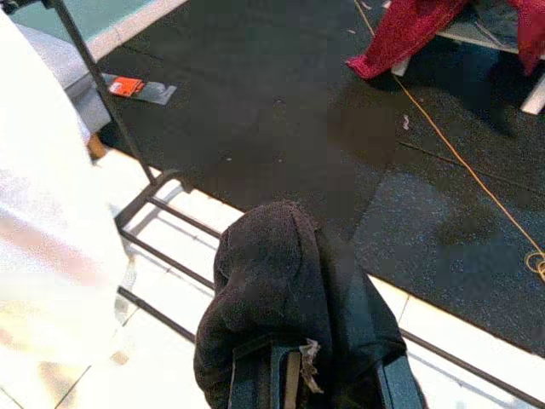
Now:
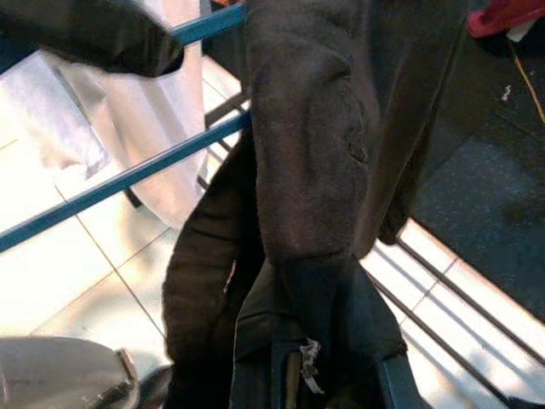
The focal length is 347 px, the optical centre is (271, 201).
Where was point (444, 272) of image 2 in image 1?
[401, 315]
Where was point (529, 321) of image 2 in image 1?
[493, 342]
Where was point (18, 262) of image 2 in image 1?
out of view
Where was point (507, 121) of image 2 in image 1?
[414, 148]
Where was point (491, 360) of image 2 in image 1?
[472, 396]
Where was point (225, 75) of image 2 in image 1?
[135, 163]
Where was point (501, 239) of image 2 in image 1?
[442, 265]
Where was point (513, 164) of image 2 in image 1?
[431, 188]
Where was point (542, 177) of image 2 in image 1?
[459, 194]
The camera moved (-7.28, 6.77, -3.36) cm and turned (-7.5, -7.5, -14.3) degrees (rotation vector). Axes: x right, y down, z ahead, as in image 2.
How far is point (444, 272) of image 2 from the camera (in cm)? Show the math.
Match in image 1: (401, 315)
Lens distortion: small
Corrected for the turn = (401, 315) rotated by (7.5, 7.5, 14.3) degrees = (421, 306)
Shift in y = 306 − 272 = 34 px
Pixels from centre = 306 − 201 = 105 px
Depth = (focal length × move down − pixels from centre × move ahead) / shift = (347 × 6.77 − 105 × (-3.36)) / 34 = (2349.19 − (-352.8)) / 34 = 2701.99 / 34 = 79.5 cm
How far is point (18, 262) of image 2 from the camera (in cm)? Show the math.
Match in image 1: out of view, so can't triangulate
Estimated depth ≈ 87.5 cm
